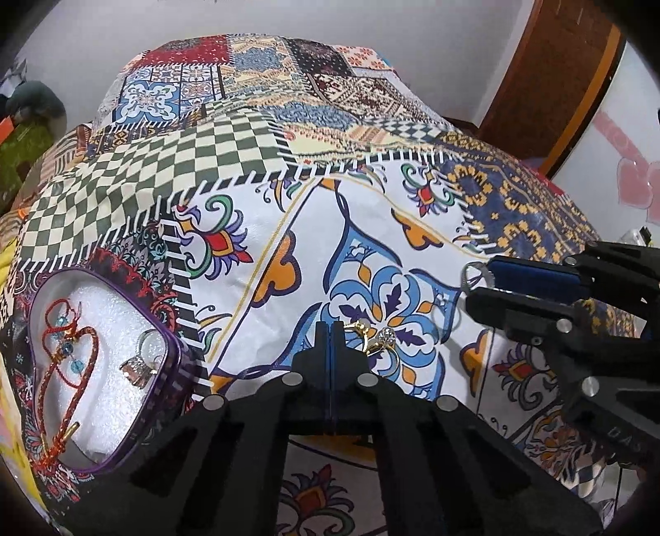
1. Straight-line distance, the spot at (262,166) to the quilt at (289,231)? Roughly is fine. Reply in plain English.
The segment joining the spot at (262,166) and the quilt at (289,231) has a length of 0.05 m.
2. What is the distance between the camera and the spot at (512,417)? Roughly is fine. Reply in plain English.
The distance from the camera to the spot at (512,417) is 0.10 m.
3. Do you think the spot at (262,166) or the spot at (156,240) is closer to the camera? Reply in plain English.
Looking at the spot at (262,166) and the spot at (156,240), the camera sits closer to the spot at (156,240).
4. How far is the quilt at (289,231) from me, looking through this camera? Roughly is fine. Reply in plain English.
Seen from the camera, the quilt at (289,231) lies at a depth of 0.13 m.
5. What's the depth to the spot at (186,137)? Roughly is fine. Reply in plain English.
From where the picture was taken, the spot at (186,137) is about 0.15 m away.
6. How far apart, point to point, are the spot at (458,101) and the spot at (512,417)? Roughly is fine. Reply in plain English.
distance from the spot at (458,101) to the spot at (512,417) is roughly 2.20 m
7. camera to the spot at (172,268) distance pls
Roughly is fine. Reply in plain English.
The spot at (172,268) lies at roughly 0.12 m from the camera.
